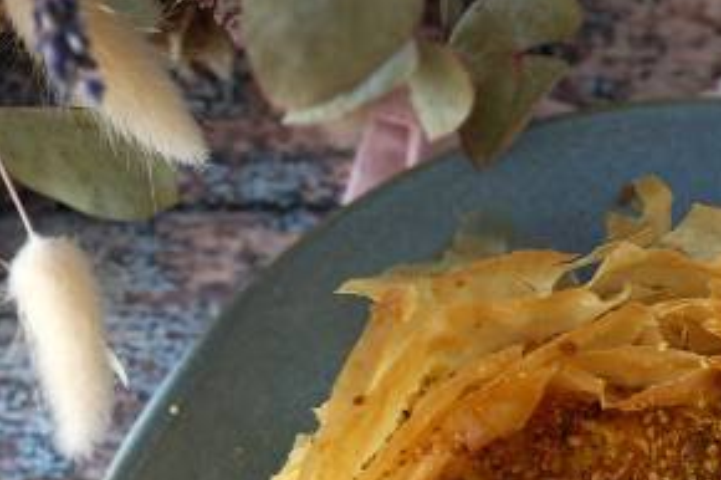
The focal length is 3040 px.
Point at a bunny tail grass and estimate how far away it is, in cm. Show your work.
Pixel: (65, 339)
Opposite edges: (41, 237), (88, 453)
Size in the image = √((88 - 41)² + (453 - 237)²) = 221 px
Physical size ≈ 5.3 cm
Distance from the camera = focal length × physical size / size in the image = 3040 × 5.3 / 221 = 72.9 cm
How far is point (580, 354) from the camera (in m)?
0.747
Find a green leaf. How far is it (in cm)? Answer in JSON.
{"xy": [80, 162], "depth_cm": 74.7}
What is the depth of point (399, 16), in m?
0.624
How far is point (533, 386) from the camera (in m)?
0.748
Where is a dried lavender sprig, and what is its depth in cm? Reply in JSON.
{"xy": [60, 28], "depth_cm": 60.5}
